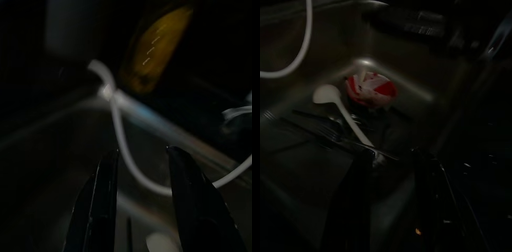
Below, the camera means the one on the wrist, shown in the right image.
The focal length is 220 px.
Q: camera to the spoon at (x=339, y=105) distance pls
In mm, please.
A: The distance from the camera to the spoon at (x=339, y=105) is 484mm.
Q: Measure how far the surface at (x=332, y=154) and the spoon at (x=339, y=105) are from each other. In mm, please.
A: The distance from the surface at (x=332, y=154) to the spoon at (x=339, y=105) is 114mm.
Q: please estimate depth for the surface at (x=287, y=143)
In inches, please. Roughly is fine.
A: In this image, the depth of the surface at (x=287, y=143) is roughly 17in.
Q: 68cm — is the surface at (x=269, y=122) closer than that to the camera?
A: yes
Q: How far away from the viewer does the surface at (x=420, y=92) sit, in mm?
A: Measured from the camera, the surface at (x=420, y=92) is 622mm away.
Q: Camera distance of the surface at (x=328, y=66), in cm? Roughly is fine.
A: The depth of the surface at (x=328, y=66) is 55cm.
